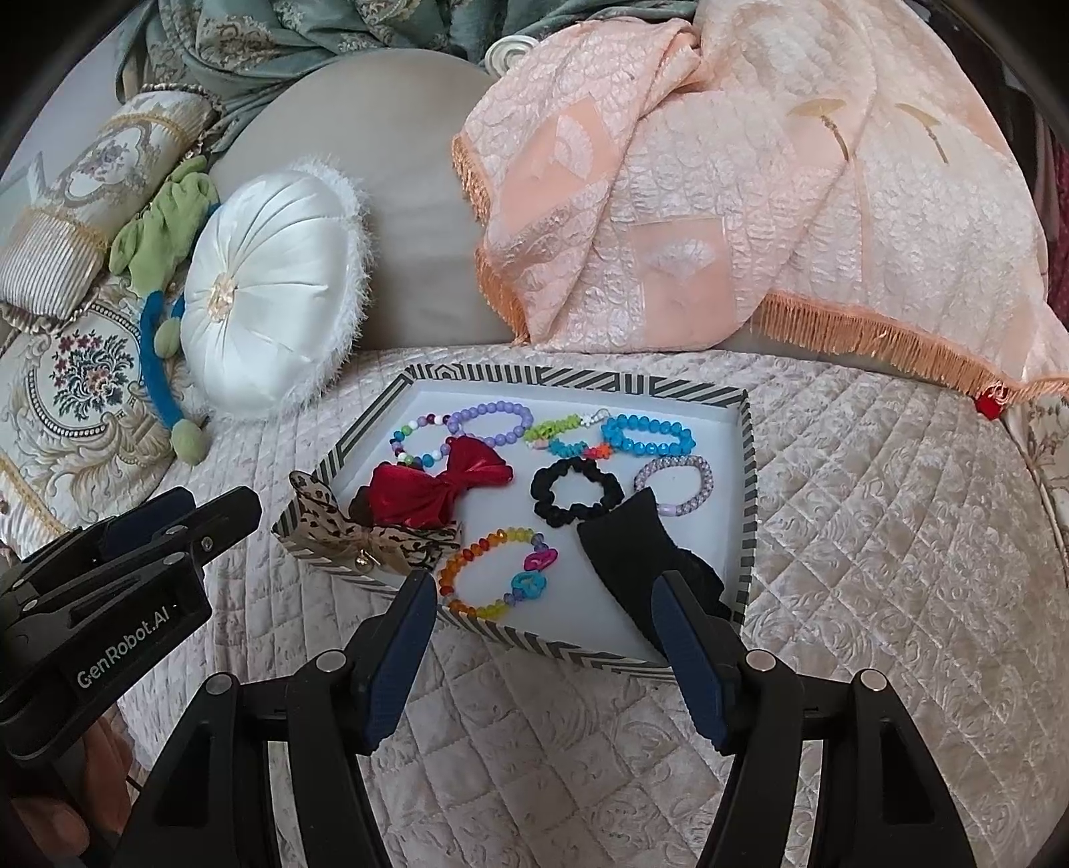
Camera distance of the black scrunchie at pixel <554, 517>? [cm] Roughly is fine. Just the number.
28
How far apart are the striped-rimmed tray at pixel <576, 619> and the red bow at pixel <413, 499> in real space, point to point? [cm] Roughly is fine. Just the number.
14
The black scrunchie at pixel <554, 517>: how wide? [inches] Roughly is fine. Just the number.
2
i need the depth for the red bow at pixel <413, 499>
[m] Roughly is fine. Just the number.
0.28
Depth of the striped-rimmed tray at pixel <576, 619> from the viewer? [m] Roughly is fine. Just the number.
0.23
